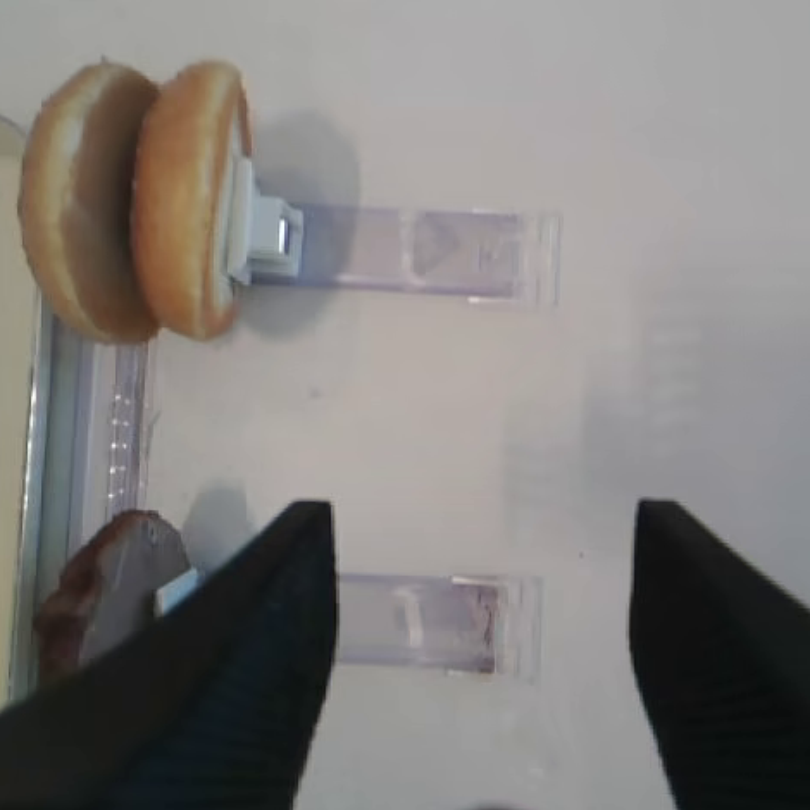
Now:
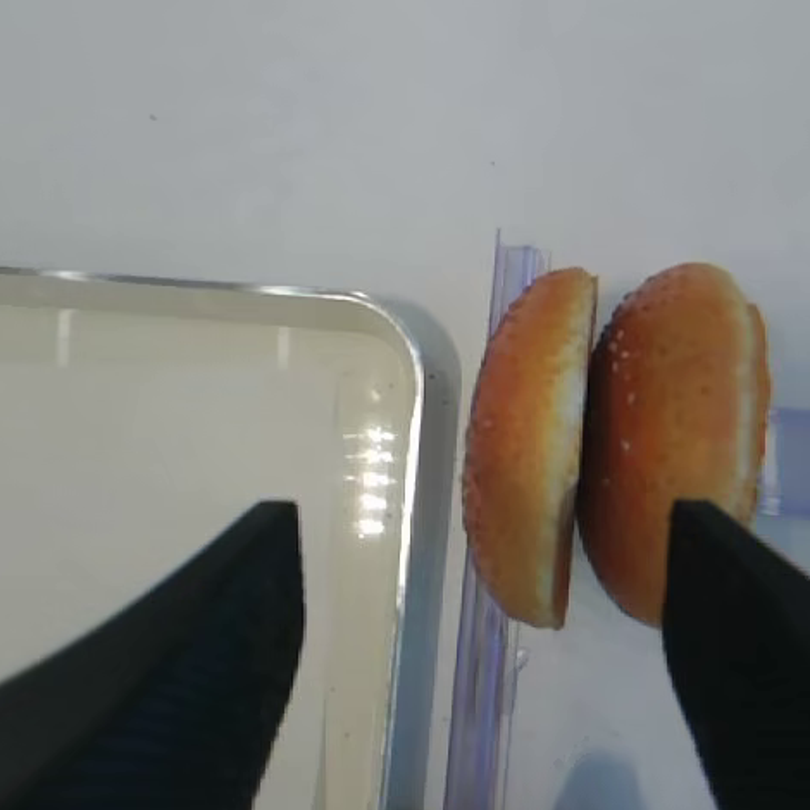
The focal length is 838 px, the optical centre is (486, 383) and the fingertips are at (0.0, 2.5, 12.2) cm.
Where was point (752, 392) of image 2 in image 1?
[214, 135]
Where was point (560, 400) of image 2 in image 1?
[60, 143]
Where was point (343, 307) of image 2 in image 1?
out of view
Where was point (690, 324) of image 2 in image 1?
[178, 94]
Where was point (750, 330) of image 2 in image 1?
[222, 97]
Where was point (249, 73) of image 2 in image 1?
out of view
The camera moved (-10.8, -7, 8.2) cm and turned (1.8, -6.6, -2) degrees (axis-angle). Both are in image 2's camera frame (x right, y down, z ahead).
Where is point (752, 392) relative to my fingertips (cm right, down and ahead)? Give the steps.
Match in image 1: (214, 135)
Lens distortion: small
With the camera's turn undone = (214, 135) rotated by (-1.8, 6.6, 2) degrees = (327, 163)
Shift in x = 327 - 752 = -425 px
Pixels from centre = 327 - 486 = -159 px
Depth = (focal length * move right - pixels from centre * move ahead) / shift = (838 * (-10.8) - (-159) * 8.2) / (-425) = (-9050.4 - (-1303.8)) / (-425) = -7746.6 / (-425) = 18.2 cm
Right of the camera = (x - centre x) * depth / focal length = (752 - 486) * 18.2 / 838 = 5.8 cm
Down from the camera = (y - centre y) * depth / focal length = (392 - 383) * 18.2 / 838 = 0.2 cm
From the fingertips = (right, down, depth) - fingertips = (5.8, 0.2, 18.2) - (0.0, 2.5, 12.2) = (5.8, -2.3, 6.0) cm
Between the fingers? no
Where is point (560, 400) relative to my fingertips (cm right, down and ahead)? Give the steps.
Match in image 1: (60, 143)
Lens distortion: small
With the camera's turn undone = (60, 143) rotated by (-1.8, 6.6, 2) degrees = (186, 170)
Shift in x = 186 - 560 = -374 px
Pixels from centre = 186 - 486 = -300 px
Depth = (focal length * move right - pixels from centre * move ahead) / shift = (838 * (-10.8) - (-300) * 8.2) / (-374) = (-9050.4 - (-2460)) / (-374) = -6590.4 / (-374) = 17.6 cm
Right of the camera = (x - centre x) * depth / focal length = (560 - 486) * 17.6 / 838 = 1.6 cm
Down from the camera = (y - centre y) * depth / focal length = (400 - 383) * 17.6 / 838 = 0.4 cm
From the fingertips = (right, down, depth) - fingertips = (1.6, 0.4, 17.6) - (0.0, 2.5, 12.2) = (1.6, -2.1, 5.4) cm
Between the fingers? no
